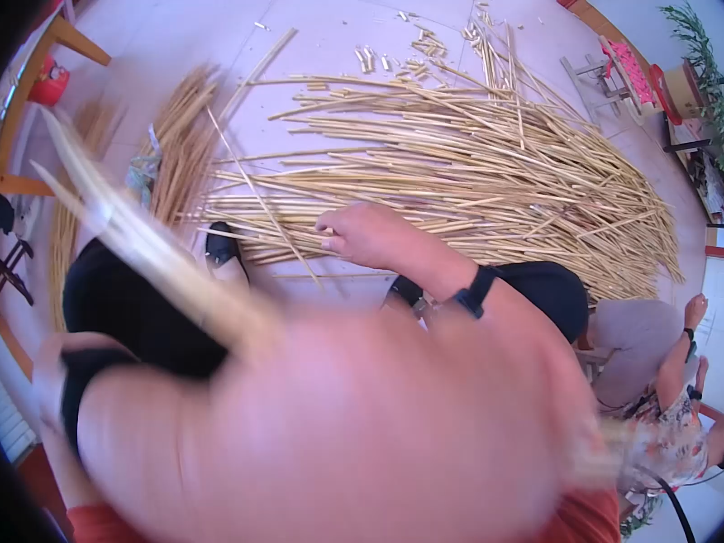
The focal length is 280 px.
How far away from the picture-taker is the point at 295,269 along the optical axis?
0.610m

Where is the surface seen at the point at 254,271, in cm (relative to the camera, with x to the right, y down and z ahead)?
(-25.1, 0.3, 61.6)

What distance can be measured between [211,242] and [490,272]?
1.863 feet

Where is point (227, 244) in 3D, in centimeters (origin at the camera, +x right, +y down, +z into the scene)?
(-30.5, -5.8, 57.5)

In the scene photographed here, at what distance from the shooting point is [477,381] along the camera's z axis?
0.353 metres

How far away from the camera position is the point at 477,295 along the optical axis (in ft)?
0.879

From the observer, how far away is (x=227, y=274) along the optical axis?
0.577 m

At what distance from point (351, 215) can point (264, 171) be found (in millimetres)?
373

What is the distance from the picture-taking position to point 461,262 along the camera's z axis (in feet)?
0.911

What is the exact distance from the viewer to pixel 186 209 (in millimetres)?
556

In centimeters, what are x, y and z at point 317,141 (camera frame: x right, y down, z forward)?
(-10.6, -29.4, 58.0)

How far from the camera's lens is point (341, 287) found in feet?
2.128

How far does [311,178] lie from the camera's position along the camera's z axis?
0.587 metres

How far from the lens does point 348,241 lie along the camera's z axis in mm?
312
